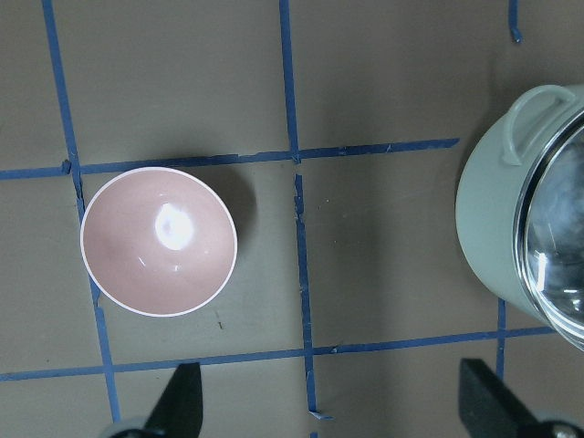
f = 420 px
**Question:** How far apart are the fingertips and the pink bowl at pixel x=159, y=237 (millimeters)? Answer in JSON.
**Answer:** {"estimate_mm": 346}

